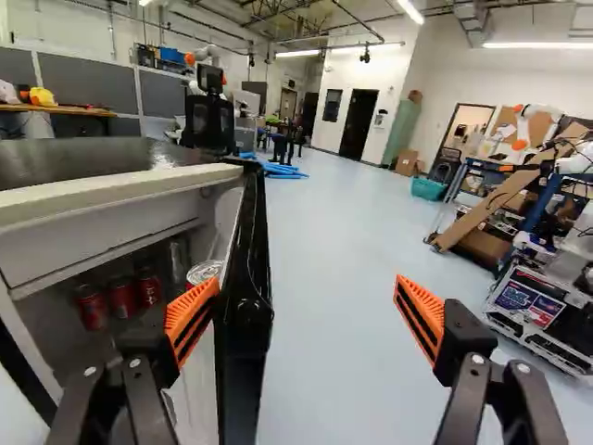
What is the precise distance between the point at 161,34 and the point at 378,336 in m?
8.959

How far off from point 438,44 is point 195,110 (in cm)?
718.7

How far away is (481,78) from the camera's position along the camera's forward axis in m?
5.393

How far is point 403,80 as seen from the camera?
230.86 inches

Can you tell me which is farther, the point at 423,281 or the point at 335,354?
the point at 423,281

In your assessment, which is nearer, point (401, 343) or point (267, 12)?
point (401, 343)

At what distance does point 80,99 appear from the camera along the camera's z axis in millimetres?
2184

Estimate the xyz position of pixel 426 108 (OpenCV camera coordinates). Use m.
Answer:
(3.489, -3.529, 6.338)

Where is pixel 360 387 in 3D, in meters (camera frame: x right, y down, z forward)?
(0.218, 0.616, 0.870)

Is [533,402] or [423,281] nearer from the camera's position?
[533,402]

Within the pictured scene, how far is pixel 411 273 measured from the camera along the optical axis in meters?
1.752

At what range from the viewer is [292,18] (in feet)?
22.098

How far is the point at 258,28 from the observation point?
23.506 feet

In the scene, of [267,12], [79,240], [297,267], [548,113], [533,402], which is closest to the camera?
[533,402]

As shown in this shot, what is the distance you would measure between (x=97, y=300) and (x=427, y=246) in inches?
98.52

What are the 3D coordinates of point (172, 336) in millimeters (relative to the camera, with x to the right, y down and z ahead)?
(-71, 56, 118)

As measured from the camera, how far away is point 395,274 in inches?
66.84

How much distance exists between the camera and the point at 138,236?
1.414ft

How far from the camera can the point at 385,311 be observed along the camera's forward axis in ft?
4.333

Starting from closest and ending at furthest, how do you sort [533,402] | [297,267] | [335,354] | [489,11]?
[533,402]
[335,354]
[297,267]
[489,11]

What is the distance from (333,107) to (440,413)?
8.274 m

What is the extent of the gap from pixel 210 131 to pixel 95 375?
2.011m

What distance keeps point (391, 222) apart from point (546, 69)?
18.799ft
